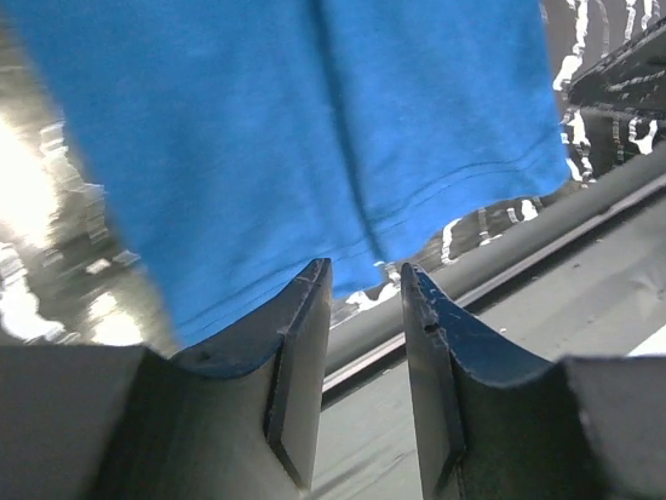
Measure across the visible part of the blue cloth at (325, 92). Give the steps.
Physical size ~ 21.6 cm
Opposite edges: (71, 134), (546, 57)
Size in the image = sqrt((546 - 71)**2 + (134 - 57)**2) = 481 px
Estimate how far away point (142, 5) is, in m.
0.159
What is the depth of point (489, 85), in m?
0.229
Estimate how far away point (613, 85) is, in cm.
19.3
